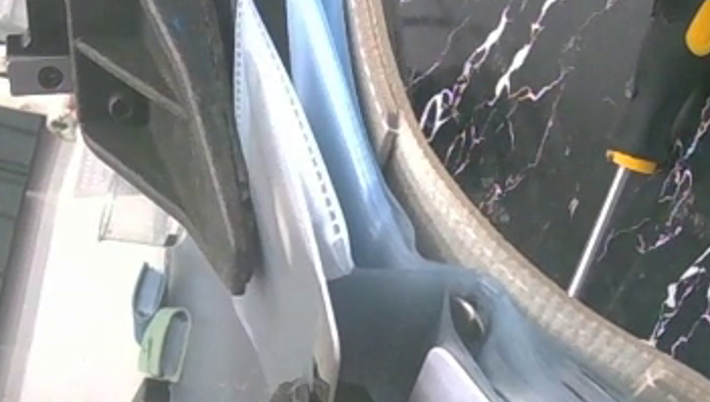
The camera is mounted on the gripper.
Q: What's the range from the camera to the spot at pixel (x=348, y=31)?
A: 0.155 m.
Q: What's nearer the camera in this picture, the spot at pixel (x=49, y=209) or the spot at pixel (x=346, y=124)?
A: The spot at pixel (x=346, y=124).
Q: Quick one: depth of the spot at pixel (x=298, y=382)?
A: 0.137 m.
